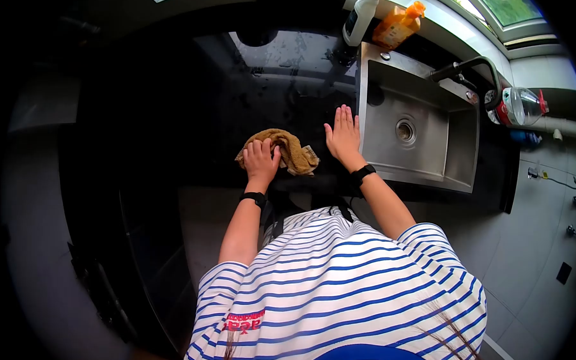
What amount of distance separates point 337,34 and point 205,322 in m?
0.808

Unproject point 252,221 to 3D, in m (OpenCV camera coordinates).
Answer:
(-0.078, 0.090, 0.415)

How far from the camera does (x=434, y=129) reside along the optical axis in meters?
0.790

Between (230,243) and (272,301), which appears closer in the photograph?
(272,301)

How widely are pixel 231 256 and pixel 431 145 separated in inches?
39.45

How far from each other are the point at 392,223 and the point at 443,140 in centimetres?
72.2

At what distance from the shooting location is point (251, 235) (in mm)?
391

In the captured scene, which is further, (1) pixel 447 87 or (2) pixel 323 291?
(1) pixel 447 87

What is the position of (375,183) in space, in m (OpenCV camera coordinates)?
(0.197, 0.005, 0.412)

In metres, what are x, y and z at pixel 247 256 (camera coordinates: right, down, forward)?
(-0.078, 0.141, 0.344)

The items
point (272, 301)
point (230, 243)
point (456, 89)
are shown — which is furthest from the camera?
point (456, 89)

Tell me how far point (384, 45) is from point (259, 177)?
1.945 ft

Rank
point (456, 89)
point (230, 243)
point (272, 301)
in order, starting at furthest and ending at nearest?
point (456, 89) > point (230, 243) > point (272, 301)

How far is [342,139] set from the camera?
19.45 inches

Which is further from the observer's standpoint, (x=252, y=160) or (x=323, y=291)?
(x=252, y=160)

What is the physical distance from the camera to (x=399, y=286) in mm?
168

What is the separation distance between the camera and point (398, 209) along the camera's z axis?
36.2 centimetres

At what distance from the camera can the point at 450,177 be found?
0.679m

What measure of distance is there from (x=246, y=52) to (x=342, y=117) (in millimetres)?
365

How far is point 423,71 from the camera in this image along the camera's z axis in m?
0.490

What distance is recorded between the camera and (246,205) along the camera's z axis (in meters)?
0.439

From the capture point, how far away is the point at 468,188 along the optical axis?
21.54 inches

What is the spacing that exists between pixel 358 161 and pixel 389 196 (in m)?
0.114
